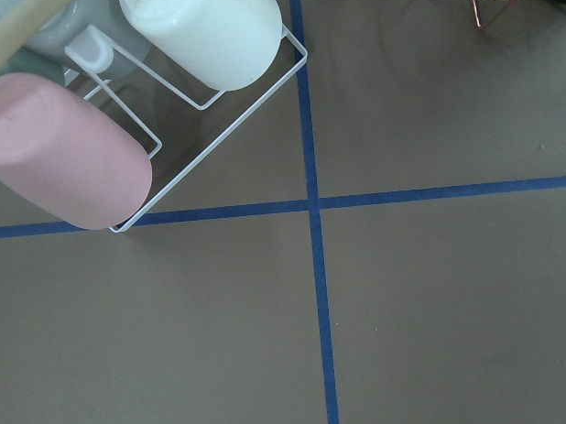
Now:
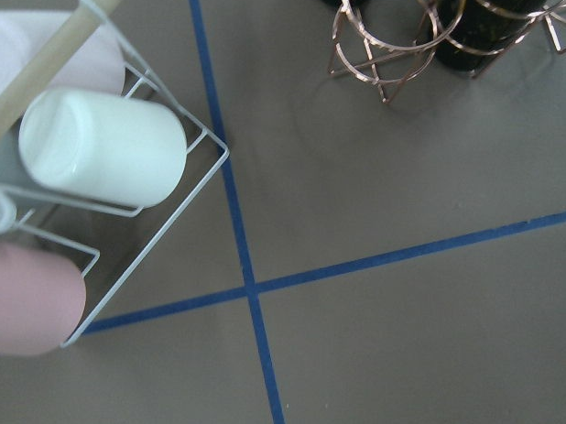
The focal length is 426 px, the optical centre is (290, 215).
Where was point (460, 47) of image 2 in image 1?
out of view
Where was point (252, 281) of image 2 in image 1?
[315, 196]
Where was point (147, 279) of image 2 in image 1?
[207, 180]
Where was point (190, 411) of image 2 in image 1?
[236, 318]
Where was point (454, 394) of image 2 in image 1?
[506, 337]
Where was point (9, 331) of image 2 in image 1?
[83, 189]
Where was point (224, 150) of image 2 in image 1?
[303, 55]
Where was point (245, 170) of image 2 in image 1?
[322, 80]
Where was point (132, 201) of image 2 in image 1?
[220, 77]
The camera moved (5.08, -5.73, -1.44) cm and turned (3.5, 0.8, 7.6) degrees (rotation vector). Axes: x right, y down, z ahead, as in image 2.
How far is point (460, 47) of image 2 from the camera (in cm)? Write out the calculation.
Match in image 1: out of view, so can't triangulate
Depth by eye ~ 36.0 cm
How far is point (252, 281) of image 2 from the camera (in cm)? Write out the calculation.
Match in image 1: (315, 196)
Lens distortion: small
Without the rotation = (315, 196) rotated by (-3.5, -0.8, -7.6) degrees = (308, 219)
Shift in y = 219 - 281 = -62 px
Pixels from centre = 219 - 215 = 4 px
Depth = (focal length * move down - pixels from centre * move ahead) / shift = (426 * (-5.73) - 4 * (-1.44)) / (-62) = (-2440.98 - (-5.76)) / (-62) = -2435.22 / (-62) = 39.3 cm
